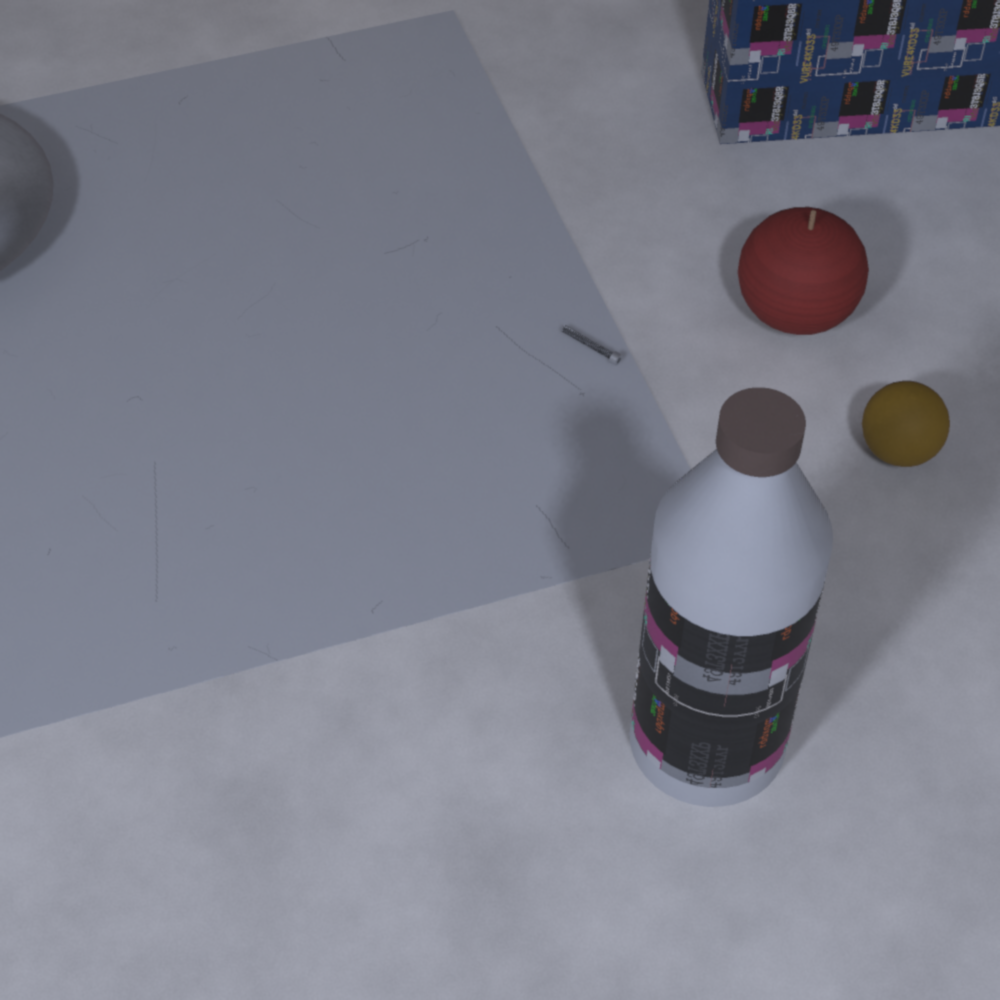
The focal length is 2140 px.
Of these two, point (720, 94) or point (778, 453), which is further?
point (720, 94)

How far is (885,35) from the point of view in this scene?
1081mm

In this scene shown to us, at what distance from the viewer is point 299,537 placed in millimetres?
962

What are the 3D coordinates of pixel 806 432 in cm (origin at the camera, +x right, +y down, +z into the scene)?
(14.4, -3.2, 100.6)

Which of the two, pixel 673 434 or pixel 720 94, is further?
pixel 720 94

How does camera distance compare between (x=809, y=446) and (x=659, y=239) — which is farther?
(x=659, y=239)

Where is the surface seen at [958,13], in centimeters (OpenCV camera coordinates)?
(23.0, -24.4, 107.5)

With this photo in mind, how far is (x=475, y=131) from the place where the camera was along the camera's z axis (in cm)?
113.1

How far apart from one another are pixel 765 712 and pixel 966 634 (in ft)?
0.486

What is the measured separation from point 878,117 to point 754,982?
1.629 ft

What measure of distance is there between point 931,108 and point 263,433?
399mm

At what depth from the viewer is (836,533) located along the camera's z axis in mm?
969

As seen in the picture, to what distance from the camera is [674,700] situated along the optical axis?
831mm

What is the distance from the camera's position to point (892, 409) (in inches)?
38.09

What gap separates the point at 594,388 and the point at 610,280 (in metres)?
0.073

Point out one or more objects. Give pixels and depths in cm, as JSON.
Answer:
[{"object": "bottle", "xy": [730, 608], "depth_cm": 77.1}]

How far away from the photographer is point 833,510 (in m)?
0.978

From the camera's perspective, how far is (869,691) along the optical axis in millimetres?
917
